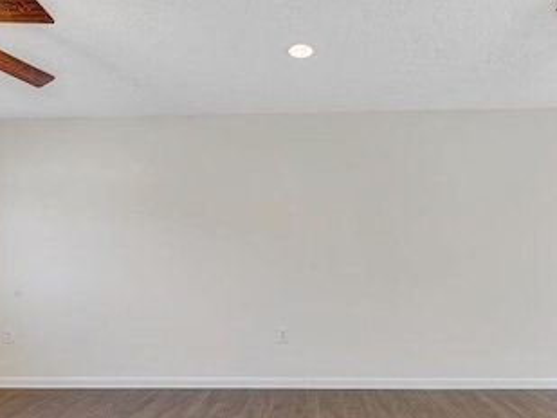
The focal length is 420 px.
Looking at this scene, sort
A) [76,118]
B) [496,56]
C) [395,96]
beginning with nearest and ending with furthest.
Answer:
[496,56], [395,96], [76,118]

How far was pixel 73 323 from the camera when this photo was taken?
398 centimetres

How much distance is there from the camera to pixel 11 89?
3.56 meters

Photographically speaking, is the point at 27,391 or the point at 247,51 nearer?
the point at 247,51

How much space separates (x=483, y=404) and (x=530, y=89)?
2525mm

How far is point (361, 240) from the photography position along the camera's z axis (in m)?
3.87

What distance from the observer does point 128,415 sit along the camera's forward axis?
307 cm

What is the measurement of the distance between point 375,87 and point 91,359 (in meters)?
3.46

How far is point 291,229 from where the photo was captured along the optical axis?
395 cm

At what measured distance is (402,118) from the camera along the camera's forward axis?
399cm

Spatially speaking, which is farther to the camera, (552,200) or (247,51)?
(552,200)

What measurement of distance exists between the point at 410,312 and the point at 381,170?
1.34m

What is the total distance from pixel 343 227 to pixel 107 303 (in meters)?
2.32

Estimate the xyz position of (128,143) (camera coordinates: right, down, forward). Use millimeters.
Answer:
(-1377, -566, 4189)

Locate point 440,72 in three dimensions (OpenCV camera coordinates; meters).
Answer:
(1.18, -0.94, 3.14)

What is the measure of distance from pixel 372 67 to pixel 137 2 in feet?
5.02

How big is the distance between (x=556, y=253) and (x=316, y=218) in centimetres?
219

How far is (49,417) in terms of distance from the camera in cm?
308

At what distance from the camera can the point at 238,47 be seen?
2.84 metres

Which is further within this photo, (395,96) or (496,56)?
(395,96)

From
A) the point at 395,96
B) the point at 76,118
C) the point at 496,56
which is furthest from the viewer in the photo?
the point at 76,118

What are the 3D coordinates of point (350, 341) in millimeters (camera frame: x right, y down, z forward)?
(677, 1243, 3734)

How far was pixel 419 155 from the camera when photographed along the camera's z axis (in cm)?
393
